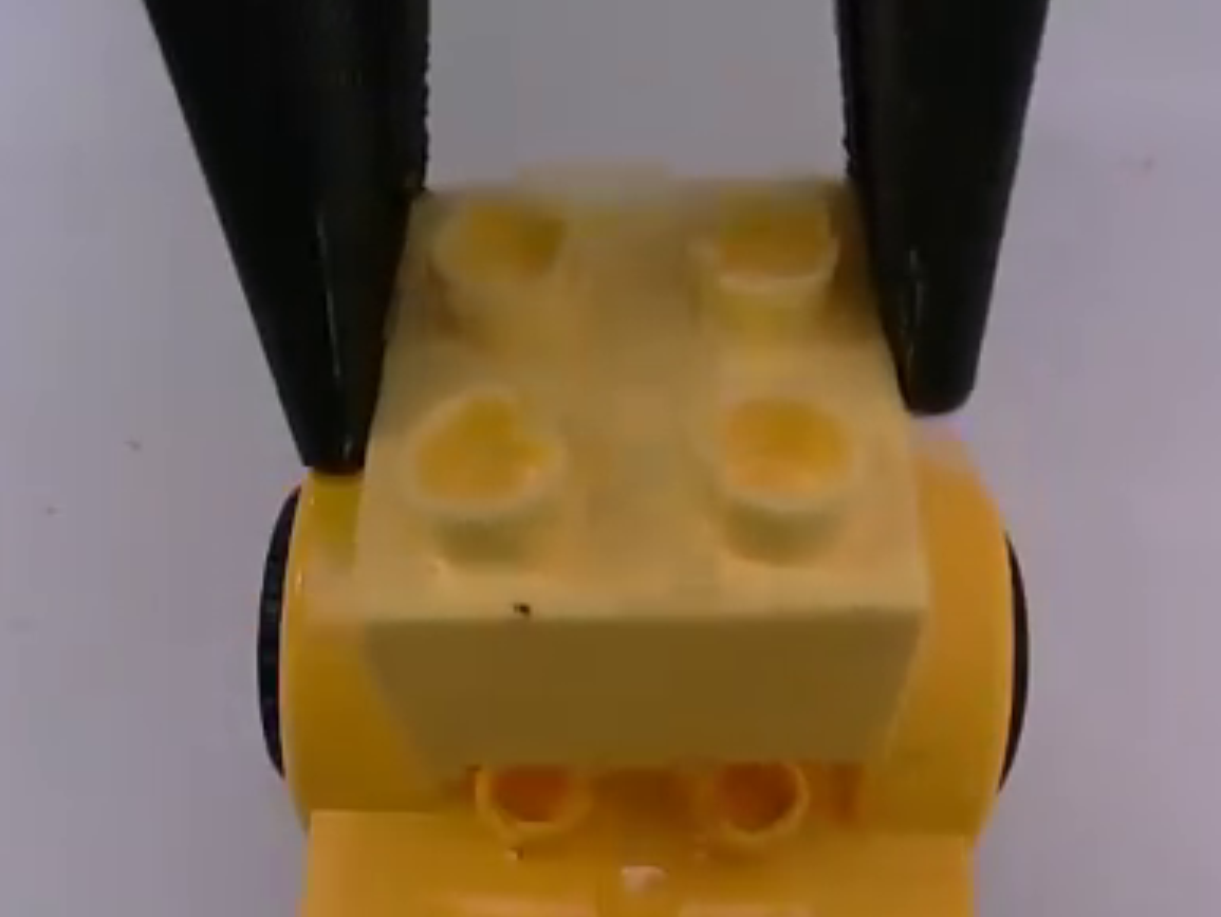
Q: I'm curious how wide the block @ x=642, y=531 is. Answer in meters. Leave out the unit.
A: 0.033
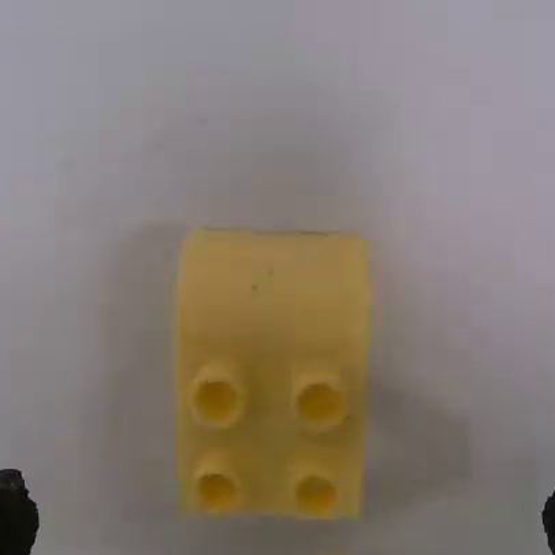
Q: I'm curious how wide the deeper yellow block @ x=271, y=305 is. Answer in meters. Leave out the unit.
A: 0.030
